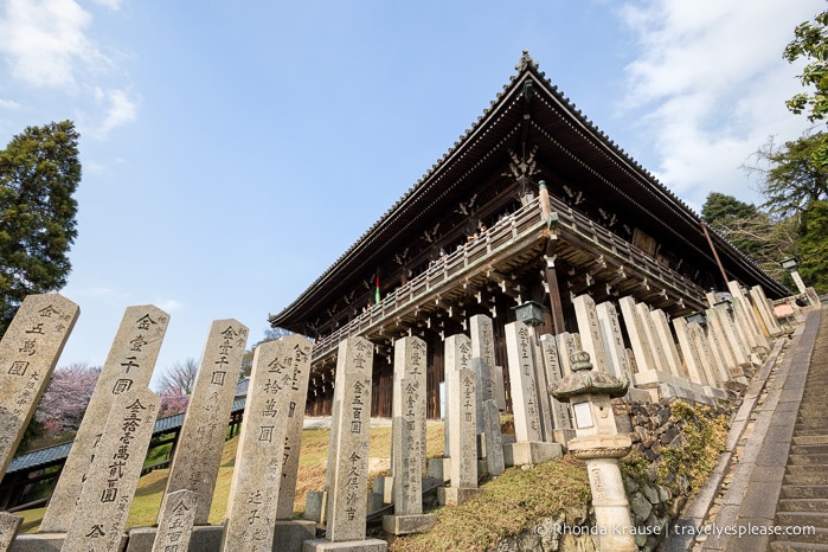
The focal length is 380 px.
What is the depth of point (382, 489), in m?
4.41
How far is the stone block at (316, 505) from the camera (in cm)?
421.1
